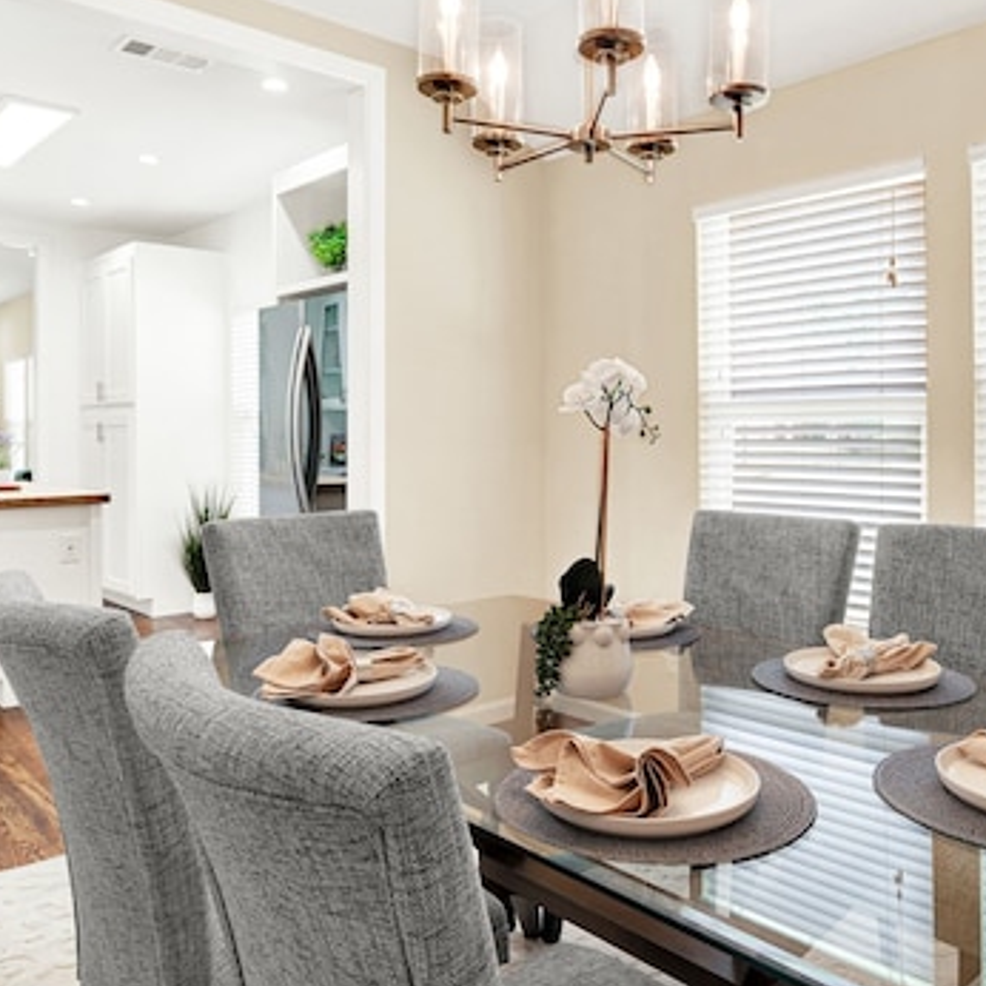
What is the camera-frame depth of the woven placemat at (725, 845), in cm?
104.5
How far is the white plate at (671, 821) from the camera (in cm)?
105.3
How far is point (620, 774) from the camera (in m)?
1.094
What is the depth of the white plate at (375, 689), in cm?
151.4
